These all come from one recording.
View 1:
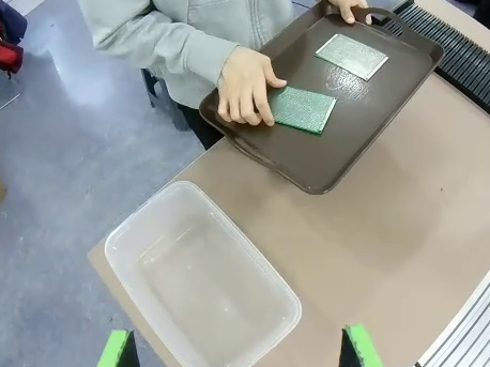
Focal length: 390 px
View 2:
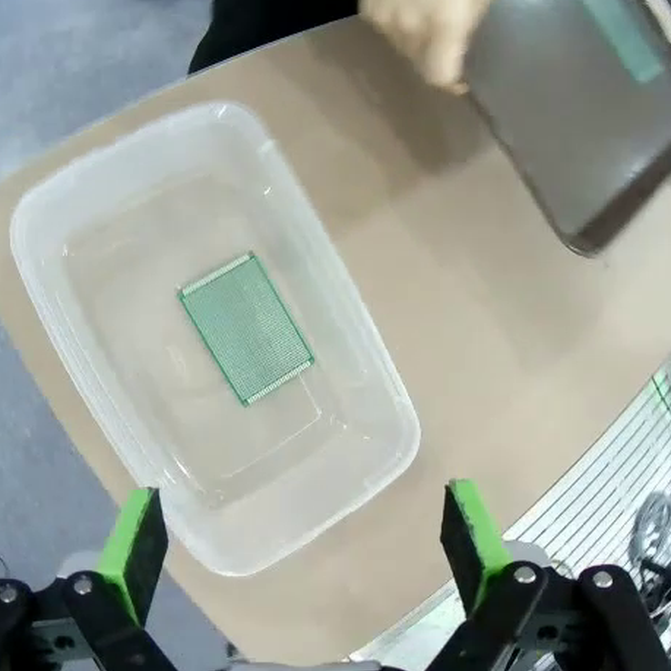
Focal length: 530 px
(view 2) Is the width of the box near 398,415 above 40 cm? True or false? False
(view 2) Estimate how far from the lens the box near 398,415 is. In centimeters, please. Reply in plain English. The camera is 41.7 cm from the box near 398,415.
